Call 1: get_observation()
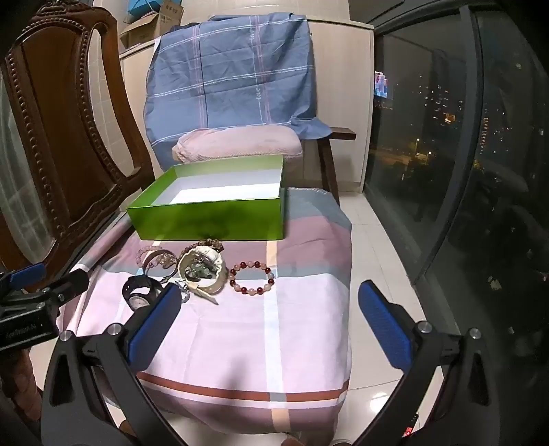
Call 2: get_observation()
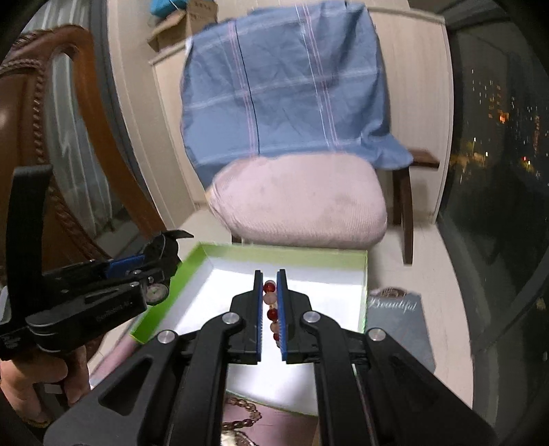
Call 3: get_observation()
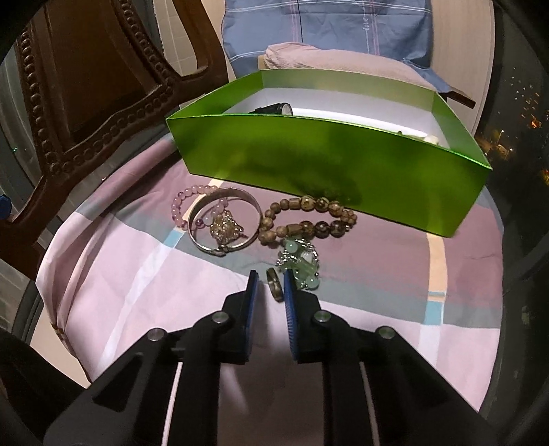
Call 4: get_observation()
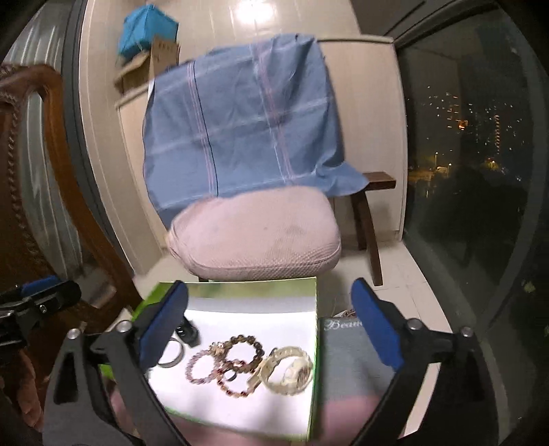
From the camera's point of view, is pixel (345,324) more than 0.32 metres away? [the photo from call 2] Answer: No.
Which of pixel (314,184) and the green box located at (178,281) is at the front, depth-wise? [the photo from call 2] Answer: The green box located at (178,281).
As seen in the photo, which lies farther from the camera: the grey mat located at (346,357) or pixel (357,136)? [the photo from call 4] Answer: Pixel (357,136).
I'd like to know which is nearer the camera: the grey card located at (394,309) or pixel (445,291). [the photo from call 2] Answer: The grey card located at (394,309).
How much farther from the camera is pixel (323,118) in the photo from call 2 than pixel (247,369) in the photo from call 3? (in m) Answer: 0.701 metres.
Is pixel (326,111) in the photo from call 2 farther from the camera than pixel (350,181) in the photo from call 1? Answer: No.
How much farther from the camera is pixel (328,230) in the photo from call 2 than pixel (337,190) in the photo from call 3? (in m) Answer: 0.169 metres.
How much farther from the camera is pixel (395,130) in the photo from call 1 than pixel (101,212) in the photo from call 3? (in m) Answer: 0.701 metres.
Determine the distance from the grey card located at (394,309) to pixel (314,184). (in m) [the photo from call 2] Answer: Approx. 0.294 metres.
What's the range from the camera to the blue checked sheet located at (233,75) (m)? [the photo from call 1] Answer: Approx. 0.910 metres.
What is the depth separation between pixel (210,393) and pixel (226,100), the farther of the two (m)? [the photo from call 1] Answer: Approx. 0.830 metres.
